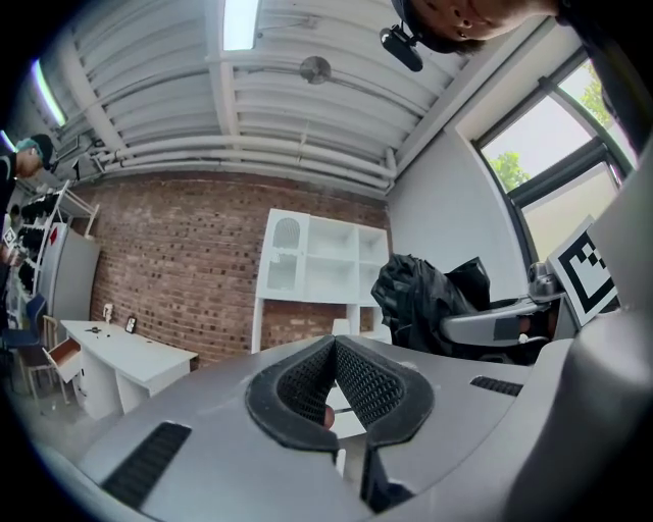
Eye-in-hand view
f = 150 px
**how far away is the surface at x=244, y=164 from the camera in this shot**
127.1cm

**What is the distance between the camera and the surface at x=225, y=134?**
105.5cm

**Range to the surface at x=379, y=246?**
137.1cm

**Q: distance between the surface at x=379, y=246 and the surface at x=279, y=253?**
87.2cm

**From the camera, how far is the surface at x=320, y=357?**
8.7cm

**Which would the camera see as farther away: the surface at x=434, y=243 or the surface at x=279, y=253?**
The surface at x=434, y=243

